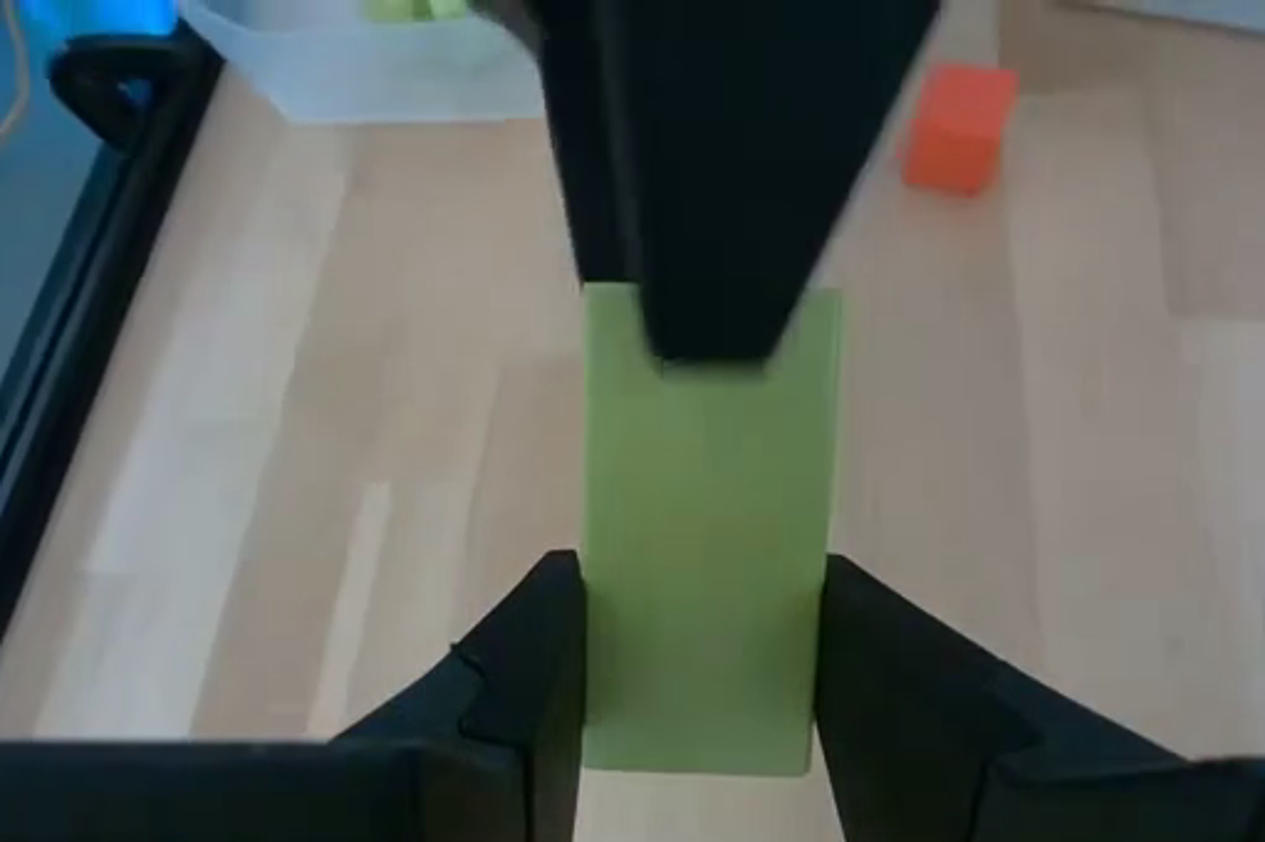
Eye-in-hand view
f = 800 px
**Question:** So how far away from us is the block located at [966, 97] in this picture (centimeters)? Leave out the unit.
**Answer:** 27.4

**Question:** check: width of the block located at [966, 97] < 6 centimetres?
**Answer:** Yes

